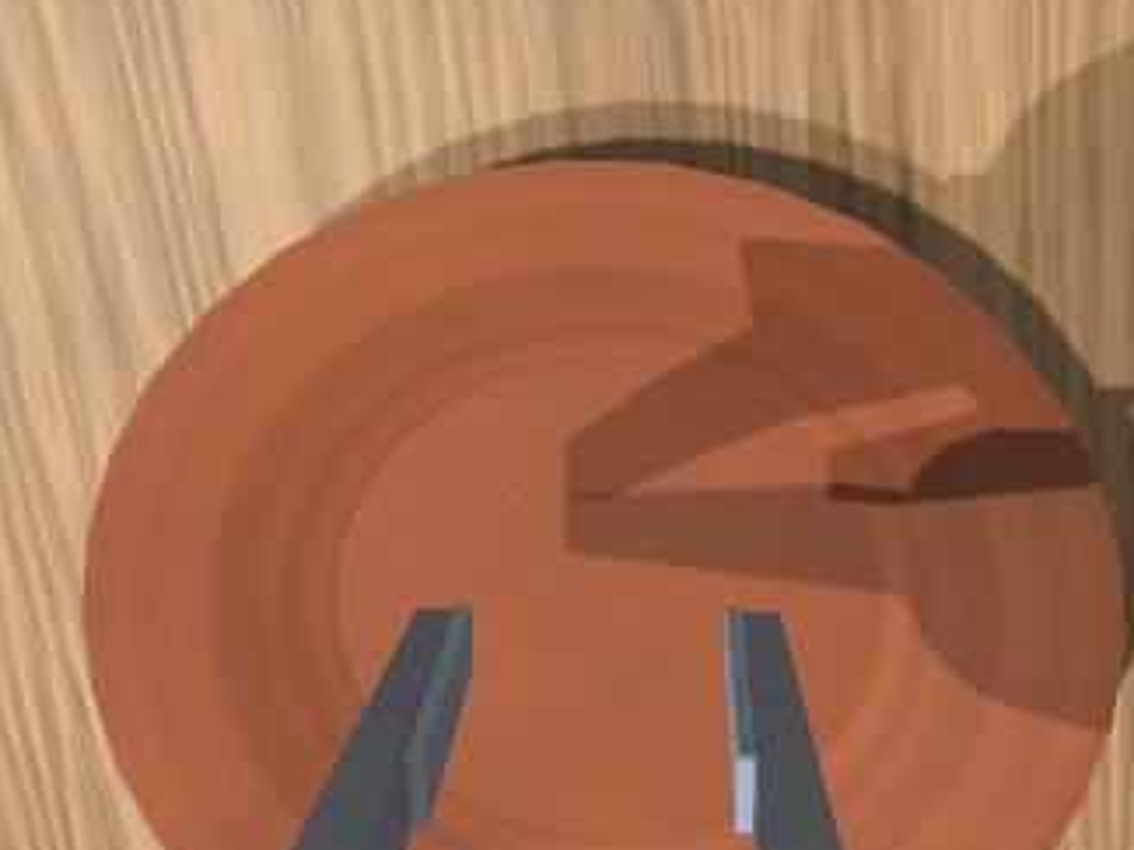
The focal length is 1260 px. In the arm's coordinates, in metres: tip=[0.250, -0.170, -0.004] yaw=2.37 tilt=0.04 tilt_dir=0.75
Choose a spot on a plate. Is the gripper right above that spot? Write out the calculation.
Plate: at (600, 550)
Where the gripper would land: (612, 514)
Gap right in the picture ≈ -0.002 m
Gap up in the picture ≈ -0.006 m
Picture right, in the arm's axes = (cos(yaw), sin(yaw)) = (cos(2.37), sin(2.37)) = (-0.717, 0.697)
Picture up, in the arm's axes = (-sin(yaw), cos(yaw)) = (-0.697, -0.717)
Move = gap right · picture right + gap up · picture up = -0.002 · (-0.717, 0.697) + (-0.006) · (-0.697, -0.717) = (0.006, 0.003) m
New position = tip + move = (0.250, -0.170) + (0.006, 0.003) = (0.256, -0.167) m
Distance to move = √(0.006² + 0.003²) = 0.007 m
Lined up (within 0.02 m)? 0.007 < 0.02, so yes
